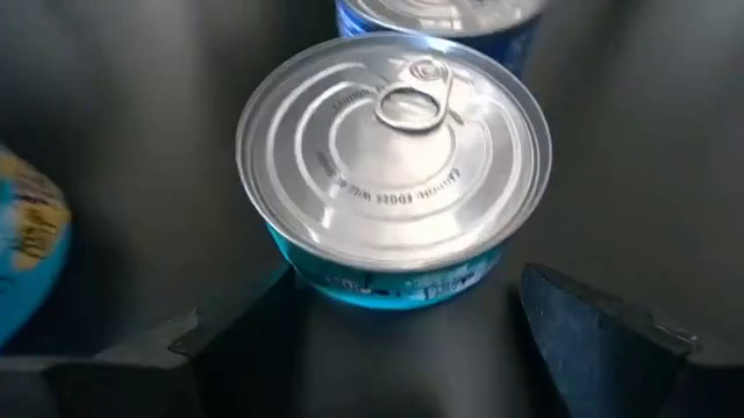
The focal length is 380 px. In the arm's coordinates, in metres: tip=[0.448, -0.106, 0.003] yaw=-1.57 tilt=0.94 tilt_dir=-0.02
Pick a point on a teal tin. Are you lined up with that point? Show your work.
Teal tin: at (395, 174)
Going straight down, the gripper lands at: (410, 278)
Offset right in the picture ~ -0.006 m
Offset up in the picture ~ 0.012 m
Picture right, in the arm's axes = (cos(yaw), sin(yaw)) = (cos(-1.57), sin(-1.57)) = (0.001, -1.000)
Picture up, in the arm's axes = (-sin(yaw), cos(yaw)) = (1.000, 0.001)
Move = offset right * picture right + offset up * picture up = -0.006 * (0.001, -1.000) + 0.012 * (1.000, 0.001) = (0.012, 0.006) m
Target = tip + move = (0.448, -0.106) + (0.012, 0.006) = (0.460, -0.100) m
Distance to move = sqrt(0.012**2 + 0.006**2) = 0.013 m
Lined up (within 0.02 m)? 0.013 < 0.02, so yes
